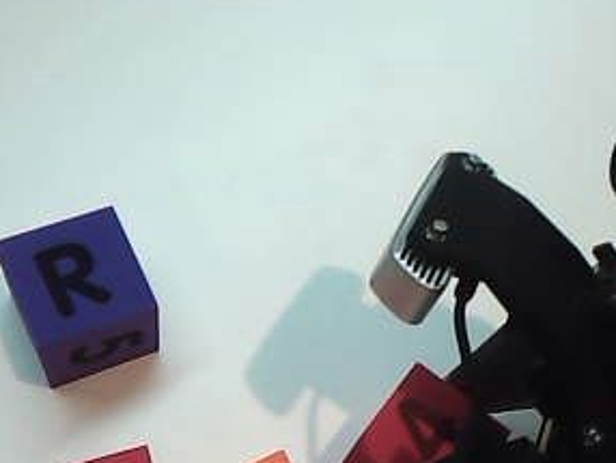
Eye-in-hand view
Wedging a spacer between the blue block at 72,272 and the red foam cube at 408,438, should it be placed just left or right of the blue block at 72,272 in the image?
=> right
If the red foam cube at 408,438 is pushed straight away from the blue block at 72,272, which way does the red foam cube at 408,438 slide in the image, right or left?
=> right
